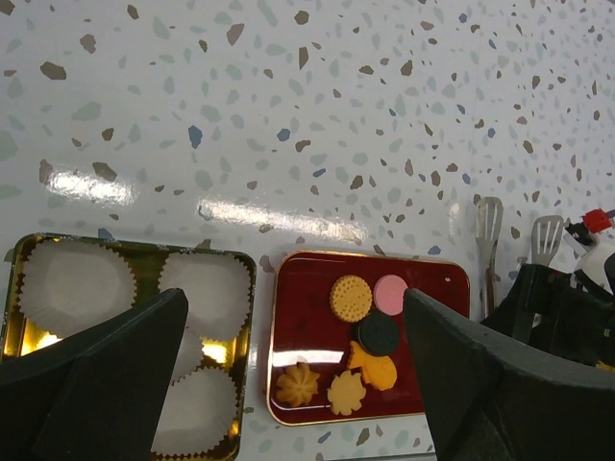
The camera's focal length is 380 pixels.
From the camera's view, to which side is the pink cookie displaced from the gripper, right or left? Answer: Right
For a person standing where the camera is and facing the same way, which hand, left or right, is farther from the gold tray near x=22, y=336? Answer: Right
